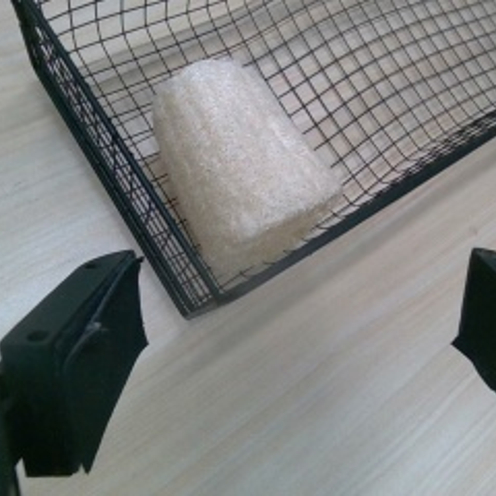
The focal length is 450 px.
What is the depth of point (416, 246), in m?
0.269
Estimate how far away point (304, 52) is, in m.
0.277
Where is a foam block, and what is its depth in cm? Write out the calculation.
Pixel: (238, 176)
Endpoints: (176, 197), (294, 126)
Size in pixels = sqrt((294 - 176)^2 + (197 - 126)^2) = 138 px
True size: about 5.9 cm
Depth = focal length * true size / size in pixels = 450 * 5.9 / 138 = 19.2 cm
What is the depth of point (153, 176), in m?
0.226
